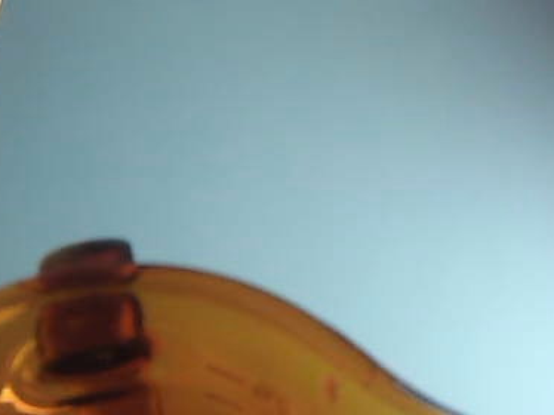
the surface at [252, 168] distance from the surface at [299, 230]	0.26 m
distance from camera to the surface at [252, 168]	2.12 m
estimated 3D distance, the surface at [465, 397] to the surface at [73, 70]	1.58 m
